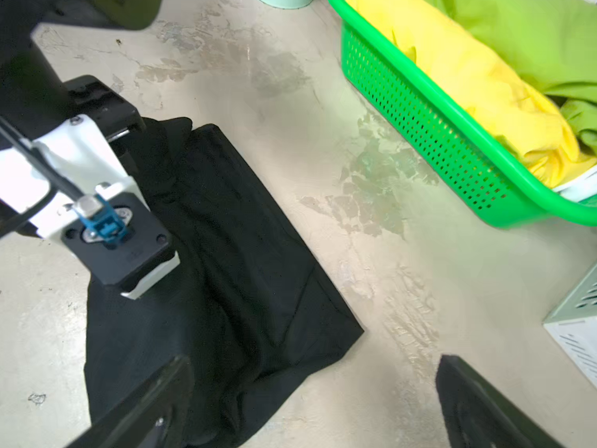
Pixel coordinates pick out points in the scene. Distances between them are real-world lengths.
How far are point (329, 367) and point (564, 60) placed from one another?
1.108 feet

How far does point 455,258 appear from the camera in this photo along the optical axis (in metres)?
0.275

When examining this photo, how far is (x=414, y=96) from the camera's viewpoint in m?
0.275

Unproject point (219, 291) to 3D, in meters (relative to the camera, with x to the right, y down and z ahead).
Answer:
(-0.070, 0.056, 0.241)

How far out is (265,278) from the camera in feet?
0.819

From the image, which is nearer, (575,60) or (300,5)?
(575,60)

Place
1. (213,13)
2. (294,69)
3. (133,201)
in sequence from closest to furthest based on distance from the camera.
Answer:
(133,201), (294,69), (213,13)

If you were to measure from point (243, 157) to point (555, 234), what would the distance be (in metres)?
0.380

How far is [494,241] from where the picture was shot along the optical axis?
0.288m

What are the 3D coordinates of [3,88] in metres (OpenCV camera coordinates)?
(-0.130, -0.056, 0.125)

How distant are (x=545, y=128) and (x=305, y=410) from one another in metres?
0.289

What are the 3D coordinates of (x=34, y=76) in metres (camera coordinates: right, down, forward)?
(-0.123, -0.064, 0.131)

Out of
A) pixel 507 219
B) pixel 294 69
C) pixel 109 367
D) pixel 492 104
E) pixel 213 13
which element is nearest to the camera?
pixel 109 367

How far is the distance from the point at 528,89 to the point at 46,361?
47.5 centimetres

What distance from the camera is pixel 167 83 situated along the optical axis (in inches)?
13.69

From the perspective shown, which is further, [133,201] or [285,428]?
[285,428]

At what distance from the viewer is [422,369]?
230mm

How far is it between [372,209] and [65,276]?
11.66 inches

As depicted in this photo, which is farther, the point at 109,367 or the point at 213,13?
the point at 213,13

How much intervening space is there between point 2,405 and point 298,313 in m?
0.220

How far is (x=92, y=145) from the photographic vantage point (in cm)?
14.8

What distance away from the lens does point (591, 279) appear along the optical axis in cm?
26.1

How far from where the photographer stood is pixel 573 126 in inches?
9.22
